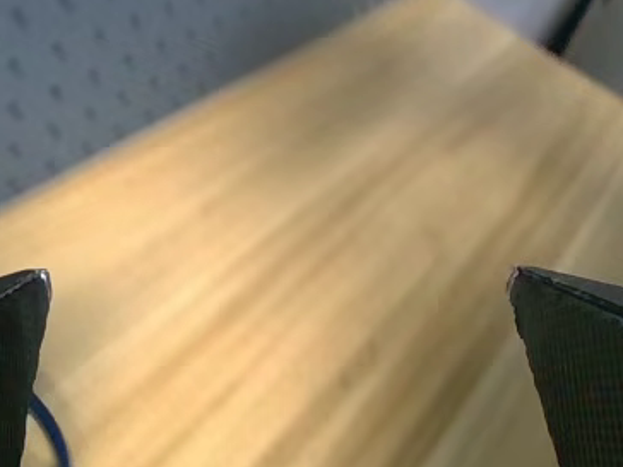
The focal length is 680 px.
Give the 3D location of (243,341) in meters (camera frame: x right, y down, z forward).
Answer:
(-0.033, 0.052, 0.325)

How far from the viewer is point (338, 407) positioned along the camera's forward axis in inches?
12.58

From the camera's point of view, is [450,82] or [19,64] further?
[450,82]

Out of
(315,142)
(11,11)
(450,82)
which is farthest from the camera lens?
(450,82)

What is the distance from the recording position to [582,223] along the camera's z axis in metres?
0.473

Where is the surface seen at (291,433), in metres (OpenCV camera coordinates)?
(-0.009, 0.090, 0.303)

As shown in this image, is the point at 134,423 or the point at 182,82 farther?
the point at 182,82

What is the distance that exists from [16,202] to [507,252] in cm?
28.7

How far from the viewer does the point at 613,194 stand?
1.670ft

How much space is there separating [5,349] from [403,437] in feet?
0.874

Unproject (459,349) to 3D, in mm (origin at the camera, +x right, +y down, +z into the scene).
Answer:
(76, 61, 367)

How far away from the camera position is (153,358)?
0.302m

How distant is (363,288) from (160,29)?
174 mm

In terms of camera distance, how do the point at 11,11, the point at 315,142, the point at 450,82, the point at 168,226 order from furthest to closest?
1. the point at 450,82
2. the point at 315,142
3. the point at 168,226
4. the point at 11,11

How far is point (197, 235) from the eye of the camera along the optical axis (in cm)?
35.5

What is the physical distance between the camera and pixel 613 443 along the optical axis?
0.083 m

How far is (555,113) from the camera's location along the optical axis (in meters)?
0.559

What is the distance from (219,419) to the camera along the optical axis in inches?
11.61

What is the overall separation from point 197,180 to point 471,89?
0.852 feet

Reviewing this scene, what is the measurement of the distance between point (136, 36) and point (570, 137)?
0.356 m

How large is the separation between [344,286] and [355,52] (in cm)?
22.5

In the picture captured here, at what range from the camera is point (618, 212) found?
19.47 inches

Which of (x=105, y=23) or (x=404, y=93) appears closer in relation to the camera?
(x=105, y=23)
